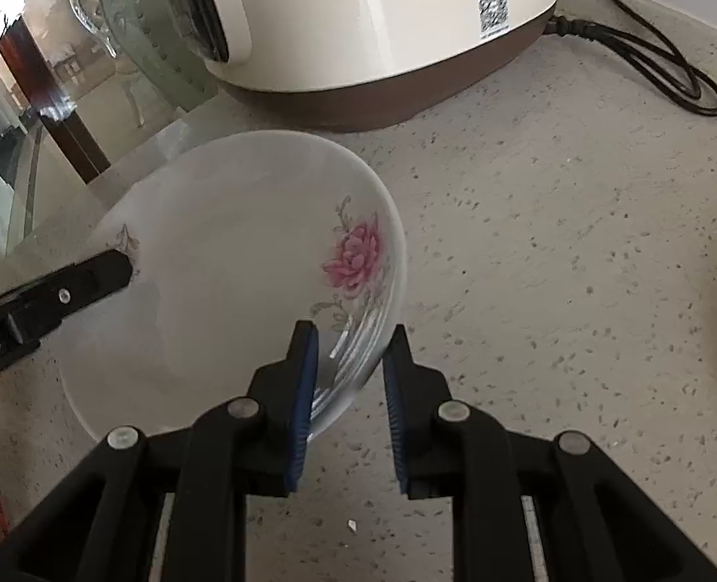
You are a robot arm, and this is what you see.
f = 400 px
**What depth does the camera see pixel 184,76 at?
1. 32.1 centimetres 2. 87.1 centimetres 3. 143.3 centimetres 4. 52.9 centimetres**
4. 52.9 centimetres

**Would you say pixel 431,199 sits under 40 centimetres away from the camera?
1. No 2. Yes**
2. Yes

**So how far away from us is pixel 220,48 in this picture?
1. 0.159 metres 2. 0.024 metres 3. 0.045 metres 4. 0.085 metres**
1. 0.159 metres

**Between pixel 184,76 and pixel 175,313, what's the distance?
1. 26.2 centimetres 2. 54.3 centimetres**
2. 54.3 centimetres

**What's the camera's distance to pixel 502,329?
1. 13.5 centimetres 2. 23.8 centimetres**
1. 13.5 centimetres

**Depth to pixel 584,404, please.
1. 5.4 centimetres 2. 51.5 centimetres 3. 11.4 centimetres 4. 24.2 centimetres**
3. 11.4 centimetres

